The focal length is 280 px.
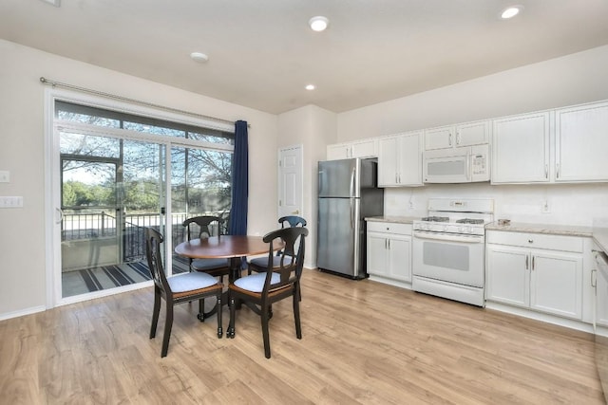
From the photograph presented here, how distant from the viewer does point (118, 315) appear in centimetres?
279

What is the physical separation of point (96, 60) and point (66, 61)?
0.30 metres

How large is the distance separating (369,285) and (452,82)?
290 centimetres

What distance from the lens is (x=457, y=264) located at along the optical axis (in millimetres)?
3105

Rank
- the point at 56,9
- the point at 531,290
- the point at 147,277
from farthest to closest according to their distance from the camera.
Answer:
the point at 147,277, the point at 531,290, the point at 56,9

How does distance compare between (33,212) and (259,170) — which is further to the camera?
(259,170)

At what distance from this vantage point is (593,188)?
9.16 ft

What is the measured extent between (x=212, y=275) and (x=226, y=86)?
2.50 m

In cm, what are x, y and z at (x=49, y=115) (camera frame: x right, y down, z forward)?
(-267, -92, 292)

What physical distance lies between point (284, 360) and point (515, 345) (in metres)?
1.86

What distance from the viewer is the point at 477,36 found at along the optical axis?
2555mm

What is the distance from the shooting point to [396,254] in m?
3.70

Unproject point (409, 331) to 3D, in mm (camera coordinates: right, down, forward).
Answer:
(942, 1149, 2469)

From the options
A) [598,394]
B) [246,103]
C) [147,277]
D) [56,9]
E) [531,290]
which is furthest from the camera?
[246,103]

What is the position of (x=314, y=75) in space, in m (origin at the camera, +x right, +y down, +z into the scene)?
(0.13, -1.57, 3.42)

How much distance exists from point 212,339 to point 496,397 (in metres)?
2.05

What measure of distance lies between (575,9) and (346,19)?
1781mm

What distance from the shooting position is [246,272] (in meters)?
4.31

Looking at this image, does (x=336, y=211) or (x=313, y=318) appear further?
(x=336, y=211)

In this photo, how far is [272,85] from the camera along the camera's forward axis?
374cm

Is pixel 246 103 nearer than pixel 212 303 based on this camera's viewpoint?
No

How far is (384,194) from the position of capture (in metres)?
4.38

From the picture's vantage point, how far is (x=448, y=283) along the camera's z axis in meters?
3.18
